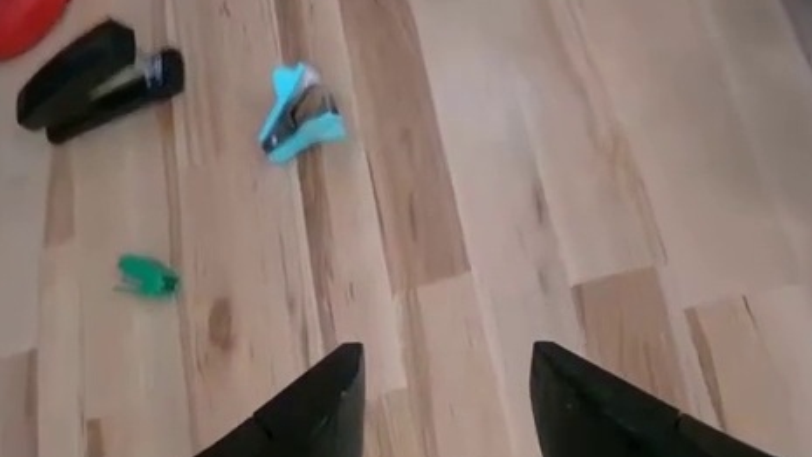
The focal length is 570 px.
Q: After a horizontal flip (left swapped with right), which half of the image would the black stapler be in, right or left?
A: right
Q: Looking from the camera, should the label 'the teal staple remover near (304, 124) is on the left of the black stapler' be rejected?
A: yes
